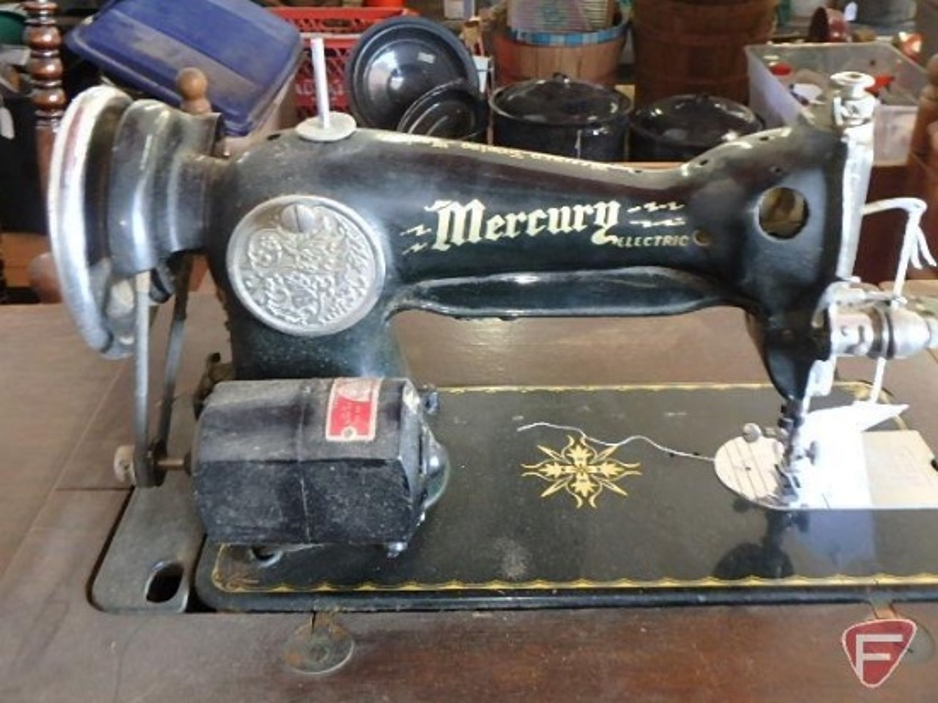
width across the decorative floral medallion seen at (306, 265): 2.7 inches.
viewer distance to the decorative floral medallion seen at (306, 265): 30.1 inches.
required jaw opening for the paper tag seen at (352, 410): 0.8 inches.
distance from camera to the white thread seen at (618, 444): 33.1 inches.
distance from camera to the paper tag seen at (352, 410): 29.7 inches.
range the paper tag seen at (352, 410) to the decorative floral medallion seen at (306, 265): 2.7 inches.
